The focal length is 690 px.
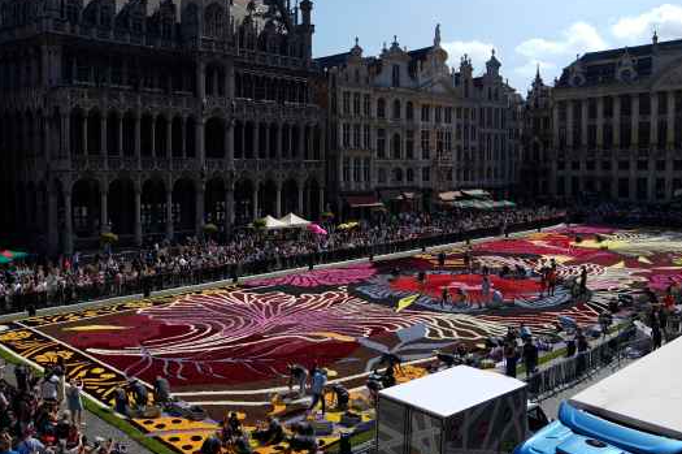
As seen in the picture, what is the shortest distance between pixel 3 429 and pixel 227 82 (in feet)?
152

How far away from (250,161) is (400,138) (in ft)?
77.3

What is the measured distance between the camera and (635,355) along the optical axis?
28605 mm

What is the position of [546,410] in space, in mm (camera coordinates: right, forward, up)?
(6276, 21889, -5587)

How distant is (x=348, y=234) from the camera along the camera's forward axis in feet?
193

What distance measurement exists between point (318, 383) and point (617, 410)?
1135cm

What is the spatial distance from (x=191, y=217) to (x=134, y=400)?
38.9m

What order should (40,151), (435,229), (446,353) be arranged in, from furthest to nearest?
(435,229), (40,151), (446,353)

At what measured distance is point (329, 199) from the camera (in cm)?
7231

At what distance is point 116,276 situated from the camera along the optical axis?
38.6m

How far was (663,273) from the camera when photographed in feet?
155

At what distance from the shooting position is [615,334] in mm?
30139

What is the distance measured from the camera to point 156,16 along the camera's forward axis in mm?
57414

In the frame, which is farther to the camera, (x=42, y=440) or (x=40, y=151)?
(x=40, y=151)

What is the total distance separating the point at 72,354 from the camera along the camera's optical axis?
27549 mm

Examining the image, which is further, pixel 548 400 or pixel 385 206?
pixel 385 206

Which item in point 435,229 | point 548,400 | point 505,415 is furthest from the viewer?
point 435,229

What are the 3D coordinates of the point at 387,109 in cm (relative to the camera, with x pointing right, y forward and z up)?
(525, 7744, 1333)

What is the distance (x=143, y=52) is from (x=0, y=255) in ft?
76.3

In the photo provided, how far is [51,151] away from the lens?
49.5 metres

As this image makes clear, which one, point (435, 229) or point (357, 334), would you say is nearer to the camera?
point (357, 334)

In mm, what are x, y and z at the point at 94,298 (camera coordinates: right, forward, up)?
(-13411, 36845, -3847)

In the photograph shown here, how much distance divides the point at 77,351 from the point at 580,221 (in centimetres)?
6620
